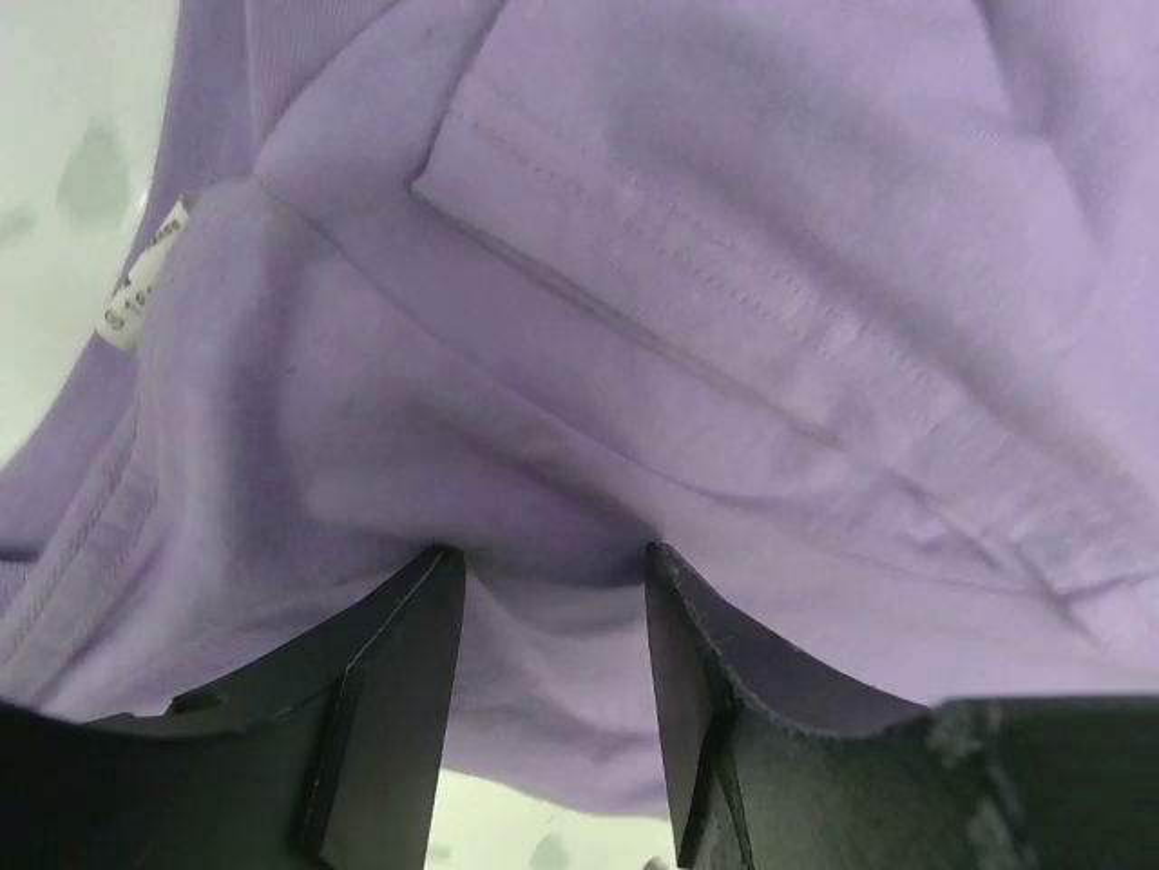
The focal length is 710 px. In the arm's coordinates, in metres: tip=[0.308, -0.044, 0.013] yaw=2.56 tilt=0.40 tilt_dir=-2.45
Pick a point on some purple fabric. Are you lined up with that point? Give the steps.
Purple fabric: pixel (549, 285)
Going straight down, the gripper lands at: (552, 557)
Offset right in the image ≈ 0.001 m
Offset up in the image ≈ 0.057 m
Image right, in the arm's axes = (cos(yaw), sin(yaw)) = (cos(2.56), sin(2.56)) = (-0.836, 0.549)
Image up, in the arm's axes = (-sin(yaw), cos(yaw)) = (-0.549, -0.836)
Move = offset right * image right + offset up * image up = 0.001 * (-0.836, 0.549) + 0.057 * (-0.549, -0.836) = (-0.032, -0.047) m
Target = tip + move = (0.308, -0.044) + (-0.032, -0.047) = (0.276, -0.091) m
Distance to move = sqrt((-0.032)^2 + (-0.047)^2) = 0.057 m
Lined up (within 0.02 m)? 0.057 >= 0.02, so no
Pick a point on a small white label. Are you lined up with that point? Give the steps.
Small white label: pixel (122, 318)
Going straight down, the gripper lands at: (552, 557)
Offset right in the image ≈ -0.071 m
Offset up in the image ≈ 0.052 m
Image right, in the arm's axes = (cos(yaw), sin(yaw)) = (cos(2.56), sin(2.56)) = (-0.836, 0.549)
Image up, in the arm's axes = (-sin(yaw), cos(yaw)) = (-0.549, -0.836)
Move = offset right * image right + offset up * image up = -0.071 * (-0.836, 0.549) + 0.052 * (-0.549, -0.836) = (0.031, -0.082) m
Target = tip + move = (0.308, -0.044) + (0.031, -0.082) = (0.339, -0.126) m
Distance to move = sqrt(0.031^2 + (-0.082)^2) = 0.088 m
Lined up (within 0.02 m)? 0.088 >= 0.02, so no
